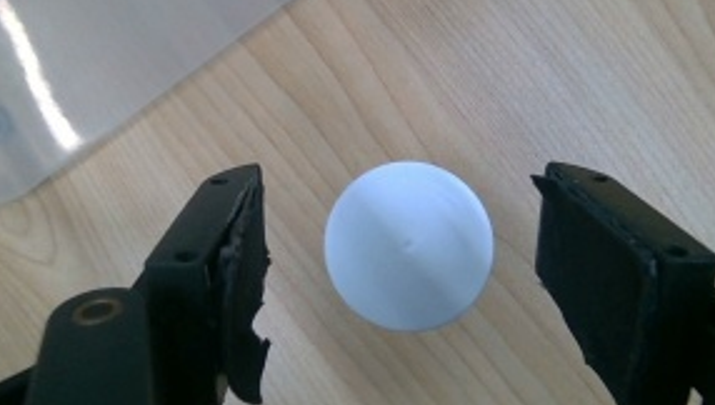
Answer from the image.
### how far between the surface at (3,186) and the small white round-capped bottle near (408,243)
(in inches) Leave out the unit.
5.3

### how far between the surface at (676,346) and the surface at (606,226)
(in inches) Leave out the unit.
0.7

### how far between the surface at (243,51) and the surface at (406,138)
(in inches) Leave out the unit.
2.5

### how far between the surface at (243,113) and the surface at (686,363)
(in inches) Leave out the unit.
5.9

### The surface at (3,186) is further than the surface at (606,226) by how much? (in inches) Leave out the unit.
3.7

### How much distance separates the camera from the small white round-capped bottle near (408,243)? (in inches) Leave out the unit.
5.1

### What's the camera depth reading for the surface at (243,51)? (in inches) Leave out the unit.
7.4

